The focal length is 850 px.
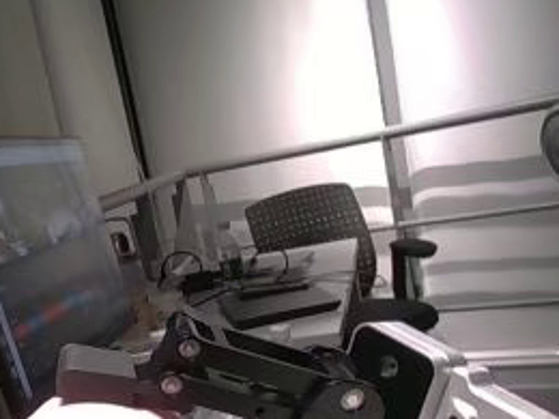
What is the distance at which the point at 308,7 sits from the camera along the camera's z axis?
3189mm

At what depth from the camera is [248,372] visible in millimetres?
205

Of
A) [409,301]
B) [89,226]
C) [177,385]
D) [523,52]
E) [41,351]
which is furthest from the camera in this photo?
[523,52]

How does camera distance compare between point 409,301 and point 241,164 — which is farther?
point 241,164

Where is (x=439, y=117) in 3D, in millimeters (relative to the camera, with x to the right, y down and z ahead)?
(550, -314, 3148)

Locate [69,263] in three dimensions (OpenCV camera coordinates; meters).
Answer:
(-0.344, 0.087, 1.359)

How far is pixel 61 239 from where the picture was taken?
1350 mm

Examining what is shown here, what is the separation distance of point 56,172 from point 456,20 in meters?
2.016

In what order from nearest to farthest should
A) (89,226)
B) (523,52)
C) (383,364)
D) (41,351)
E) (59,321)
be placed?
1. (383,364)
2. (41,351)
3. (59,321)
4. (89,226)
5. (523,52)

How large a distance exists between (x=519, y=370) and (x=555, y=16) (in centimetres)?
125.1

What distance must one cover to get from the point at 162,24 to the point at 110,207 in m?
1.016

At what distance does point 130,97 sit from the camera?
10.945ft

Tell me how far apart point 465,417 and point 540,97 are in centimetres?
291.2

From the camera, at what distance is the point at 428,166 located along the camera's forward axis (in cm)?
321.9

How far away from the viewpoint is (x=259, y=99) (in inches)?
128.92

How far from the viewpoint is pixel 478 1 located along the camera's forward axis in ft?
10.119

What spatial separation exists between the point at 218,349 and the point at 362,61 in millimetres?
3053

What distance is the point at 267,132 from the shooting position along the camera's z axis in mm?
3290

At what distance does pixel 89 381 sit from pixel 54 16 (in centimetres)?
263.4

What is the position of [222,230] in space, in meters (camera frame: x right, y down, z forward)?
(-0.223, 0.085, 3.266)

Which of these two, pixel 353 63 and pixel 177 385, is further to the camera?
pixel 353 63

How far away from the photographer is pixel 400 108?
3185mm

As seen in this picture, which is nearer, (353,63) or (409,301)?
(409,301)
